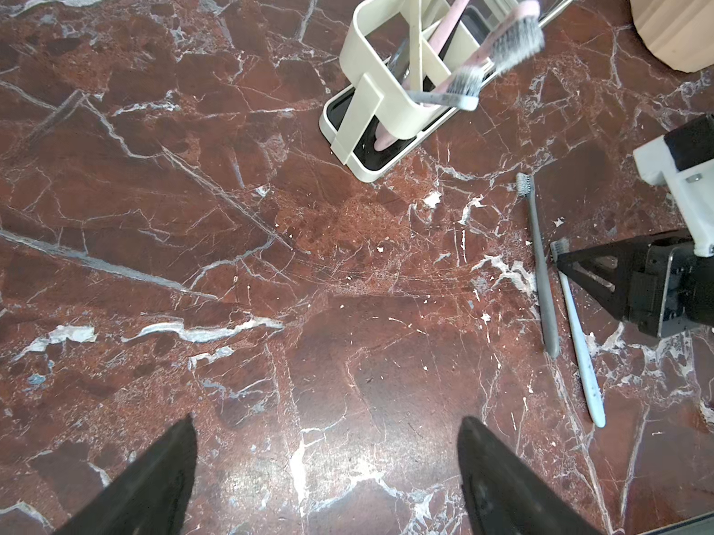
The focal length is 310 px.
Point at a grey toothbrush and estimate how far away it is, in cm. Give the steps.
Location: (523, 180)
Opposite edges: (523, 173), (556, 357)
Size in pixels = sqrt((556 - 523)^2 + (357 - 173)^2) = 187 px
True size: about 18.6 cm
Distance = focal length * true size / size in pixels = 310 * 18.6 / 187 = 30.8 cm
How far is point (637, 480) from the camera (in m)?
0.32
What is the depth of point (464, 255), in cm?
31.6
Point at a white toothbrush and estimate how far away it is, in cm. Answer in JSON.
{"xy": [562, 245], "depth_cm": 34.4}
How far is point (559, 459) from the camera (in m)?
0.31
